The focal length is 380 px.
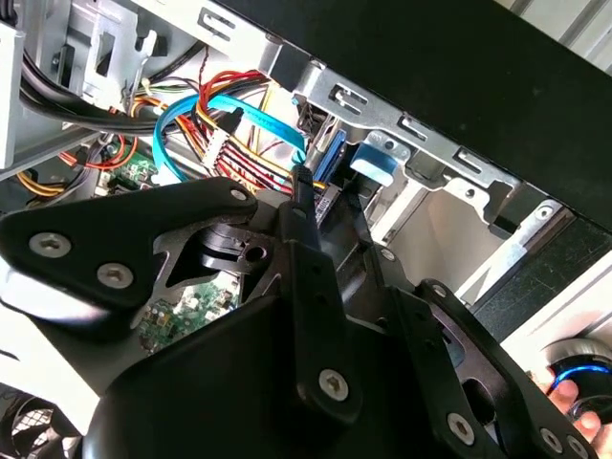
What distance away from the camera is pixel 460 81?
0.110 m

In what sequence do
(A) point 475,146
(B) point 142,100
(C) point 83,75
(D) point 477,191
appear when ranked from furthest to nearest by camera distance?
(C) point 83,75 > (B) point 142,100 > (D) point 477,191 > (A) point 475,146

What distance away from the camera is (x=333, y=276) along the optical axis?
0.091 m

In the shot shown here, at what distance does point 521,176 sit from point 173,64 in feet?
0.851

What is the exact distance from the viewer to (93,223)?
7.6 cm

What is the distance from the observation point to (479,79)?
10.9cm

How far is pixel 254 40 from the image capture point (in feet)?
0.385

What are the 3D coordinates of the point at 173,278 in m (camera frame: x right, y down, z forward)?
(-0.034, 0.013, 0.098)

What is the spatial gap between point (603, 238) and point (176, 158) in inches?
11.40

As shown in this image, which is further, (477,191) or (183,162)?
(183,162)

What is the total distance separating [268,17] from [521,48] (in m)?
0.072

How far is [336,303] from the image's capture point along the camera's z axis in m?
0.083

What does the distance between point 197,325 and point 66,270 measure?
35.7 centimetres

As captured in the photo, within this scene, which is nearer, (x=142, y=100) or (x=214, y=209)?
(x=214, y=209)

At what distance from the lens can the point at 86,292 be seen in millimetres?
63

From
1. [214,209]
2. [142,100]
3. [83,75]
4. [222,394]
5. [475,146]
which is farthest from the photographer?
[83,75]

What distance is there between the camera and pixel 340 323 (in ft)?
0.257

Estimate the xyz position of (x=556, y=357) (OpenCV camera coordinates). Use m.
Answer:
(0.242, 0.124, 0.359)

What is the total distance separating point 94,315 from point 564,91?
131 mm

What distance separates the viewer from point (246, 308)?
81mm

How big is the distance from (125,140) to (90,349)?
0.289m

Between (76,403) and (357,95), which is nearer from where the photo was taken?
(76,403)

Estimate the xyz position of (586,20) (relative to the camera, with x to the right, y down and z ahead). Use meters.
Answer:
(0.182, -0.134, 0.243)
